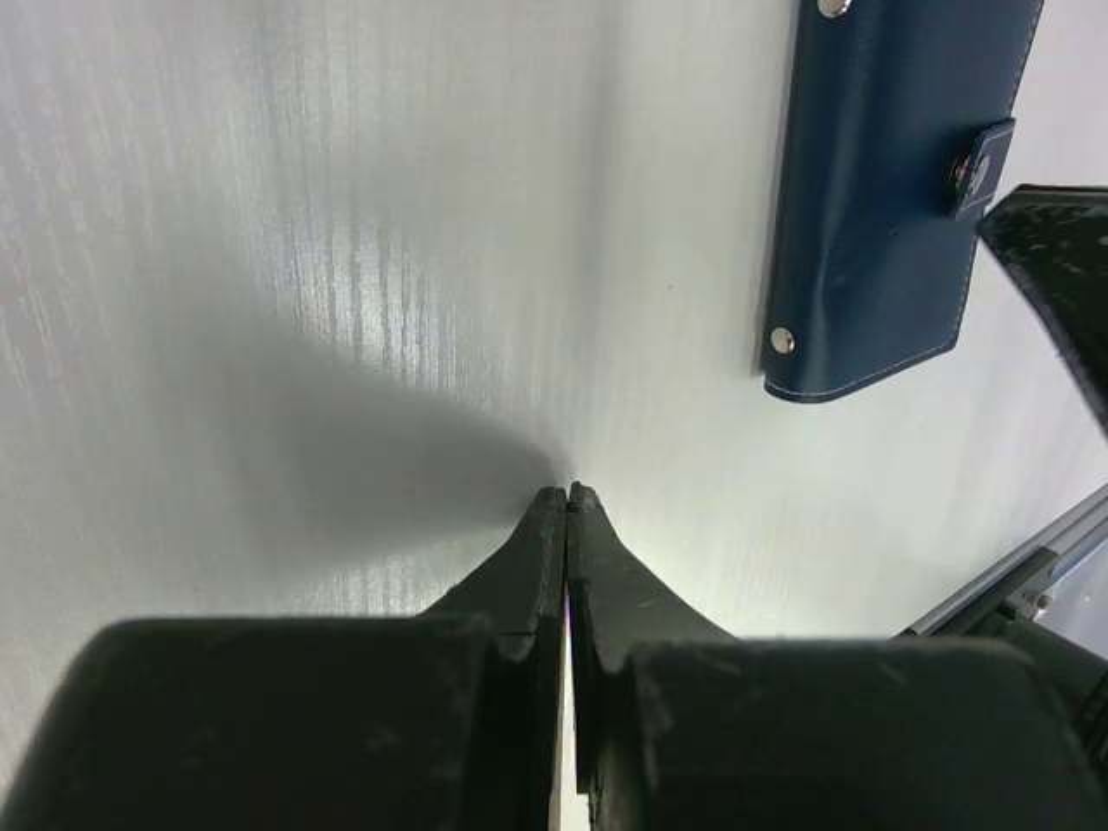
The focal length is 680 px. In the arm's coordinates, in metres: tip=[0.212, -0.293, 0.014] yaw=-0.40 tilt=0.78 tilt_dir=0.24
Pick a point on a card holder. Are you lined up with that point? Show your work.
Card holder: pixel (897, 137)
Spot straight below the gripper: (557, 496)
Offset right in the image ≈ 0.080 m
Offset up in the image ≈ 0.073 m
Image right, in the arm's axes = (cos(yaw), sin(yaw)) = (cos(-0.40), sin(-0.40)) = (0.921, -0.389)
Image up, in the arm's axes = (-sin(yaw), cos(yaw)) = (0.389, 0.921)
Move = offset right · image right + offset up · image up = 0.080 · (0.921, -0.389) + 0.073 · (0.389, 0.921) = (0.102, 0.036) m
Goal = tip + move = (0.212, -0.293) + (0.102, 0.036) = (0.314, -0.257) m
Distance to move = √(0.102² + 0.036²) = 0.108 m
Lined up (within 0.02 m)? 0.108 ≥ 0.02, so no
